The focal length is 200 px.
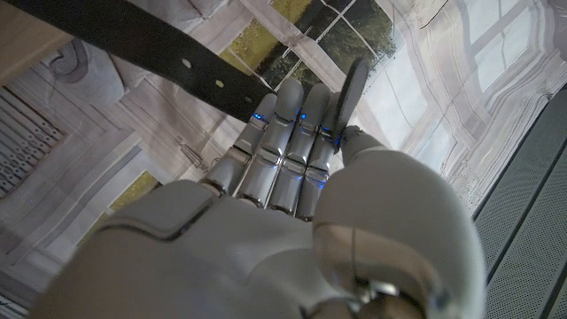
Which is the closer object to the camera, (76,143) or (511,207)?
(76,143)

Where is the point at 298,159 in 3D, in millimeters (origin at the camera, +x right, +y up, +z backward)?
(6, 4, -114)

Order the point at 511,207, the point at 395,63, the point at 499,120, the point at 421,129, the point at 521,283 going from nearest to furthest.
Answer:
the point at 395,63 → the point at 421,129 → the point at 499,120 → the point at 521,283 → the point at 511,207

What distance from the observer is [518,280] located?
3.047 ft

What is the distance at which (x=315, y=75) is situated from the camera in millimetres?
384

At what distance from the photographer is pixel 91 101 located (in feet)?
1.13

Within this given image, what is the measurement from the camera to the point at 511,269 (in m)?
0.97

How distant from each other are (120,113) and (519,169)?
81.41 inches

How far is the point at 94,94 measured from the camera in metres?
0.35

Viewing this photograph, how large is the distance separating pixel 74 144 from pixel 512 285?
1640 millimetres

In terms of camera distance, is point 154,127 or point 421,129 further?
point 421,129

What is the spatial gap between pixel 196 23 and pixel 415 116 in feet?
1.69

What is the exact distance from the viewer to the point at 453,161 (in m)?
0.53

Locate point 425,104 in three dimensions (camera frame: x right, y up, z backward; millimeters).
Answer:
(340, 141, -483)

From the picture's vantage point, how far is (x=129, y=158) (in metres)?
0.36

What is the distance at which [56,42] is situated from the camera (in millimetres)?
311

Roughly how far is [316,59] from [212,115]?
224mm

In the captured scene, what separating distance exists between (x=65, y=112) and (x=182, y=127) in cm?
18.4

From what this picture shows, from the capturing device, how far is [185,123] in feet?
1.23

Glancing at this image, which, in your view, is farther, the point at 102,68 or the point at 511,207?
the point at 511,207

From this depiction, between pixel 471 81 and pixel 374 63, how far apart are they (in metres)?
0.36

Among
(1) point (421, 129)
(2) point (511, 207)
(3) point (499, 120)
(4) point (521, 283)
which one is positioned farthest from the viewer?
(2) point (511, 207)

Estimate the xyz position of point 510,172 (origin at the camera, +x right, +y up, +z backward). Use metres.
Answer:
(1.507, -0.037, -1.329)
